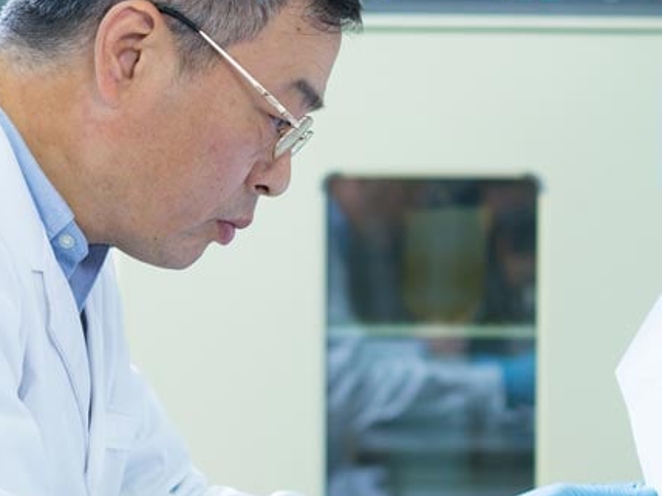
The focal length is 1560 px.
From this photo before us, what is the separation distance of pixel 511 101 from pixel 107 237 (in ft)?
3.44

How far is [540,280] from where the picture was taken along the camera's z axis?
2.26 metres

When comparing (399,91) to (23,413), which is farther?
(399,91)

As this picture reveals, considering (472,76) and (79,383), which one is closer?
(79,383)

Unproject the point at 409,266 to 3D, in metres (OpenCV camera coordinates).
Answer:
(0.12, 0.03, 2.35)

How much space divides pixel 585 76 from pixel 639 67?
8 centimetres

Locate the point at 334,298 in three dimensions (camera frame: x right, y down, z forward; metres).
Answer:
(0.01, 0.08, 2.31)

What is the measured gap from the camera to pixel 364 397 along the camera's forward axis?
2.32 m

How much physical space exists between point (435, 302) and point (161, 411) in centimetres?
93

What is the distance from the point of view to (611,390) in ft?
7.30

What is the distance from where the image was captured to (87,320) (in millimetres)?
1323

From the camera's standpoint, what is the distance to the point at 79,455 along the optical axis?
1193mm

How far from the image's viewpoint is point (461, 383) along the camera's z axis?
2.34 m

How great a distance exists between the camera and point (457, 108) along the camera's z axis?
224 cm

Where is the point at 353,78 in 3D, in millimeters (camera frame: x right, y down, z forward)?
(32, -243, 2237)

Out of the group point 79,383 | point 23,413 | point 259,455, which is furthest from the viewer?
point 259,455

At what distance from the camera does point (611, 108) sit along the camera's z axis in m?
2.24

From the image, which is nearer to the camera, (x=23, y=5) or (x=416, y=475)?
(x=23, y=5)

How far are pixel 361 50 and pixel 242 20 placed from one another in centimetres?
104

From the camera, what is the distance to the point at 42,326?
1148 mm

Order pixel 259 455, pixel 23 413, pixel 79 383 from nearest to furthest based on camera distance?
pixel 23 413 < pixel 79 383 < pixel 259 455

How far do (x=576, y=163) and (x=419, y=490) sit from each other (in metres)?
0.56

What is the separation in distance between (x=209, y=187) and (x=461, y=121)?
1.02 metres
